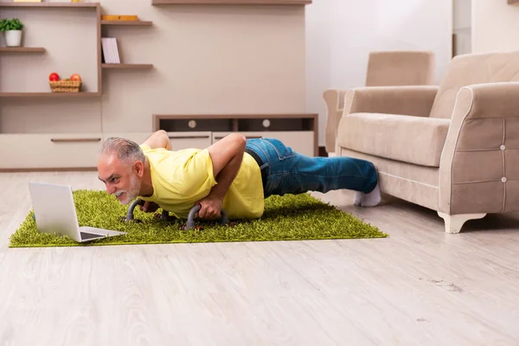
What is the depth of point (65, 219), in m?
2.81
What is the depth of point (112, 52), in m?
5.83
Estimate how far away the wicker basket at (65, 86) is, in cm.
582.0
